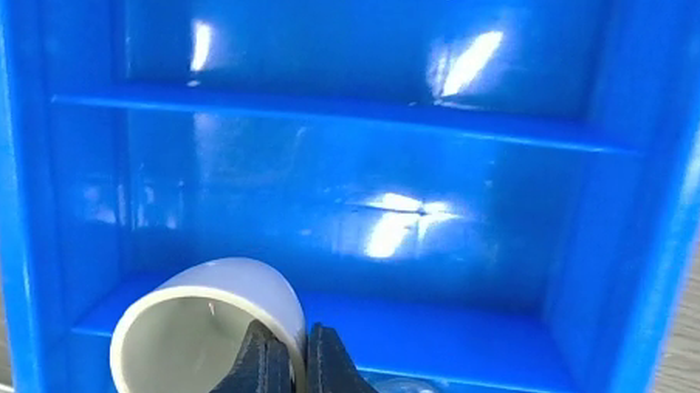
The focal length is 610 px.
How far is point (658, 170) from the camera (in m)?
0.163
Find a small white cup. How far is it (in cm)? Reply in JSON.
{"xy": [178, 336], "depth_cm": 15.9}
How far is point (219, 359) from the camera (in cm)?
16.7
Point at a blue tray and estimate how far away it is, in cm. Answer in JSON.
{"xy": [381, 34], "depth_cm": 22.5}
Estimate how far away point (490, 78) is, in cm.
22.6
